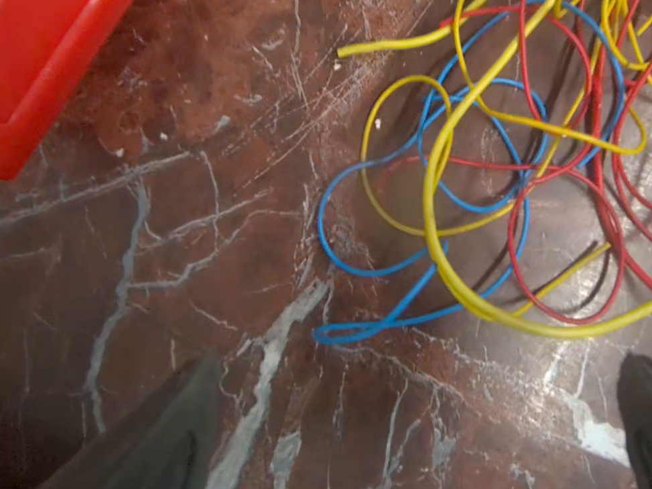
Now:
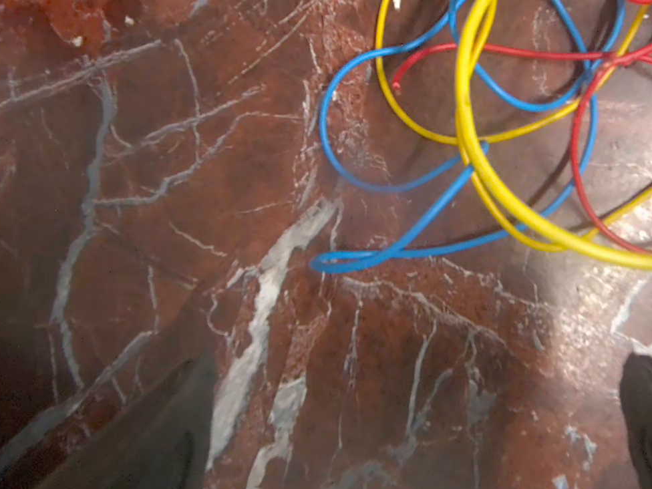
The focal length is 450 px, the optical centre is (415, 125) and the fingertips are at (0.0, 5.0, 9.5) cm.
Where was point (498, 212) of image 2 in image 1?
[454, 291]
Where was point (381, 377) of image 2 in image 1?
[363, 428]
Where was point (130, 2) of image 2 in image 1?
[165, 121]
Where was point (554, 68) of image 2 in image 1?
[497, 175]
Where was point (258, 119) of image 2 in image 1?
[267, 216]
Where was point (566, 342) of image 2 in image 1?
[510, 393]
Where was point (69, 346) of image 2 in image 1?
[99, 411]
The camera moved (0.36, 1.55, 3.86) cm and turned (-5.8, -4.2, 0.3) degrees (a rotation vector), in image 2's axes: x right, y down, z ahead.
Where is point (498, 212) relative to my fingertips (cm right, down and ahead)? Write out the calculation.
Match in image 1: (454, 291)
Lens distortion: small, but non-square pixels can throw off triangulation
Depth by eye ≈ 12.3 cm
Right of the camera ≈ 2.3 cm
Down from the camera ≈ 2.2 cm
Offset = (right, down, depth) - fingertips = (2.3, 2.2, 12.3) - (0.0, 5.0, 9.5) = (2.3, -2.8, 2.8) cm
Between the fingers? no
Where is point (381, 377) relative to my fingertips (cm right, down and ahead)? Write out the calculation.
Match in image 1: (363, 428)
Lens distortion: small
Without the rotation = (363, 428) rotated by (5.8, 4.2, -0.3) degrees = (400, 365)
Parallax in x = 400 - 381 = 19 px
Pixels from centre = 400 - 415 = -15 px
Depth = (focal length × move right - pixels from centre × move ahead) / parallax = (450 × 0.36 - (-15) × 3.86) / 19 = (162 - (-57.9)) / 19 = 219.9 / 19 = 11.6 cm
Right of the camera ≈ -0.9 cm
Down from the camera ≈ 6.1 cm
Offset = (right, down, depth) - fingertips = (-0.9, 6.1, 11.6) - (0.0, 5.0, 9.5) = (-0.9, 1.1, 2.1) cm
Between the fingers? no
